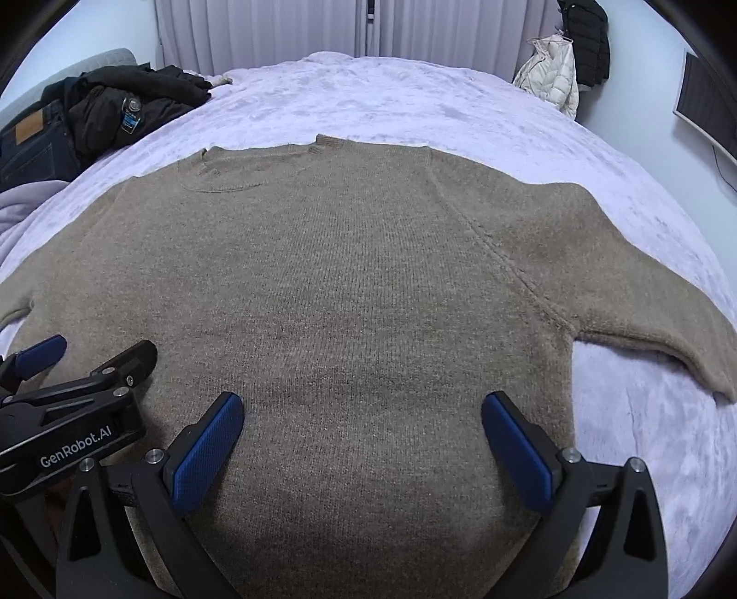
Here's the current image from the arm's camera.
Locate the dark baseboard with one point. Not visible.
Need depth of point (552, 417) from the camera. 0.089 m.
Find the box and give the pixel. Not in frame.
